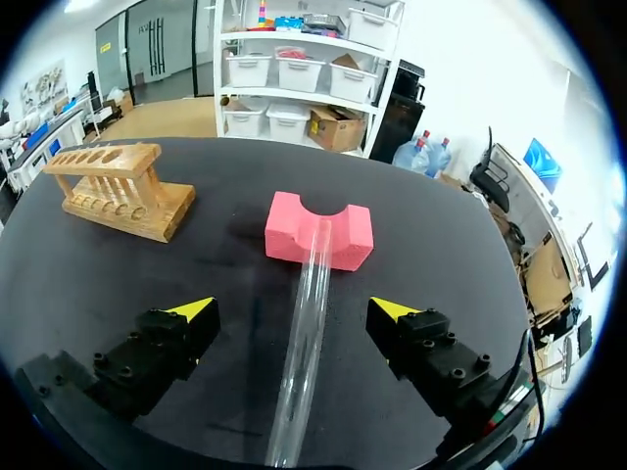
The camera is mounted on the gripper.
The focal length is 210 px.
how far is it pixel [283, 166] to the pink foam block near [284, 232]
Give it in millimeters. 140
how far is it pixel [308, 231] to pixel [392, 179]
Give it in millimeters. 197
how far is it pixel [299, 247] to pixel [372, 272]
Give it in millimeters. 76
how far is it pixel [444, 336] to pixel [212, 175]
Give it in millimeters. 263
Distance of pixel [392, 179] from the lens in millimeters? 283
